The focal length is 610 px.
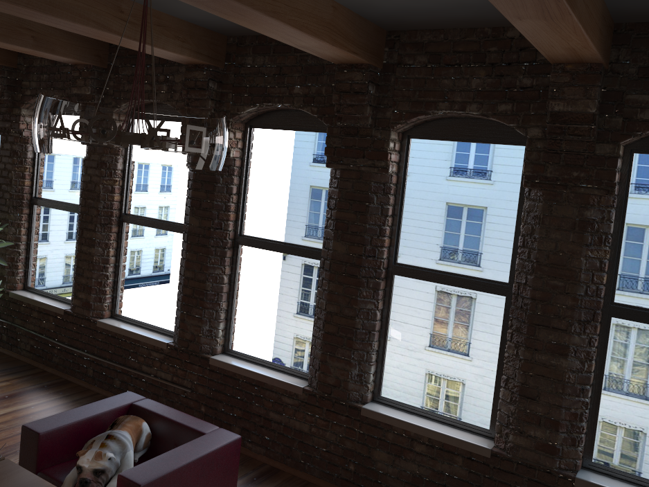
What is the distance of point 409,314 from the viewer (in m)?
4.50

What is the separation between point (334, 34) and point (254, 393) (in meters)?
2.91

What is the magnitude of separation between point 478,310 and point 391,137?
4.39 feet

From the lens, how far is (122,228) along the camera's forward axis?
19.8 ft

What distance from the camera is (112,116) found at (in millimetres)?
2252

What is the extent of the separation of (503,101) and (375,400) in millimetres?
2343

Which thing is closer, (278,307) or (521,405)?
(521,405)

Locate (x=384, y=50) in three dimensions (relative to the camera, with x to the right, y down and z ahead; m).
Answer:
(0.43, -1.37, 4.27)

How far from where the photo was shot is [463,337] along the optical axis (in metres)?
4.30

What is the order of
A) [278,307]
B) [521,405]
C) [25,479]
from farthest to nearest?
[278,307]
[521,405]
[25,479]

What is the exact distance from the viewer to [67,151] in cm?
230

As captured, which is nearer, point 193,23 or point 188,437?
point 188,437

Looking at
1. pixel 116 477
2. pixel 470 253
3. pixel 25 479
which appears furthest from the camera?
pixel 470 253

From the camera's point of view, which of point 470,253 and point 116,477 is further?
point 470,253

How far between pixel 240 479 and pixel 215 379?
0.87m

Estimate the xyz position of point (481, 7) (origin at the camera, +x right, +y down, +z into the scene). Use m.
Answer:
(0.90, -1.36, 3.48)

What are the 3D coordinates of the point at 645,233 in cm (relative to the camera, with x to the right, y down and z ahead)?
(193, -6, 370)

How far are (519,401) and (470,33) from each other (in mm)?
2383

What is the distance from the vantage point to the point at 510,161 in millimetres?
4092

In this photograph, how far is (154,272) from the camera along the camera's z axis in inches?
230

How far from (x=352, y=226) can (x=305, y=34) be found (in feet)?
5.07

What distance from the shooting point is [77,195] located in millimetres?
6430

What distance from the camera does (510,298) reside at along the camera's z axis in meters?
4.10
